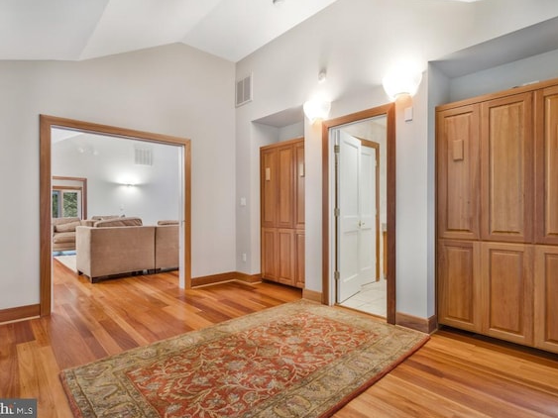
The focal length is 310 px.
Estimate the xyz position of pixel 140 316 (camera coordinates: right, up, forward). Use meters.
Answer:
(-1.45, -1.13, 3.27)

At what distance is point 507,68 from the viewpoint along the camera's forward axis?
270 centimetres

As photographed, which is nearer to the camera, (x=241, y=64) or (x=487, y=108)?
(x=487, y=108)

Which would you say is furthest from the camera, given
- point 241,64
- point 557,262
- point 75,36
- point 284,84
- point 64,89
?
point 241,64

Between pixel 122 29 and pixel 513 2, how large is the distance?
3.46 metres

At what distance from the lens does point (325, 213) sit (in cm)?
355

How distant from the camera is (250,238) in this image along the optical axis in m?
4.70

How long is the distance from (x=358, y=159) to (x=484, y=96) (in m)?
1.65

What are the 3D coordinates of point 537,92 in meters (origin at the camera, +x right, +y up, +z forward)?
(1.94, 0.87, 2.28)

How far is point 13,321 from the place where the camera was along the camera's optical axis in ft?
10.3

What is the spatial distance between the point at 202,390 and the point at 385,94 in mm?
2941

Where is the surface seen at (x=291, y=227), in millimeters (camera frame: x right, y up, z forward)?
(183, -257, 4321)

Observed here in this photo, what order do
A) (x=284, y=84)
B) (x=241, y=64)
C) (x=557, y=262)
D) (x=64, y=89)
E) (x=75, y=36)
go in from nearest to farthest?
(x=557, y=262)
(x=75, y=36)
(x=64, y=89)
(x=284, y=84)
(x=241, y=64)

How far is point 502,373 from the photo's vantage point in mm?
2083

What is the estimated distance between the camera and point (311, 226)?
3756 millimetres

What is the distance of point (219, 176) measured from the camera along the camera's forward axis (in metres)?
4.78

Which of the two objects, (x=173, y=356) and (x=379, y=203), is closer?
(x=173, y=356)

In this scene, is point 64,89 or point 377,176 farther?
point 377,176

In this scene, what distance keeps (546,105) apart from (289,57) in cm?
281

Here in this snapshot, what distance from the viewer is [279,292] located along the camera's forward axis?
4.18 meters

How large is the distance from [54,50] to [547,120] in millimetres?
4368

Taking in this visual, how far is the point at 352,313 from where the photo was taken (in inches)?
128

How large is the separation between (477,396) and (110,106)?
14.5ft
